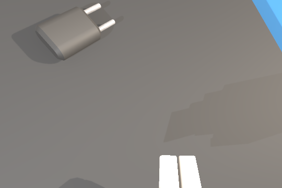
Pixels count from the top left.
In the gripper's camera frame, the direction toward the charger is up.
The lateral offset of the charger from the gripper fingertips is 8.1 cm to the left.
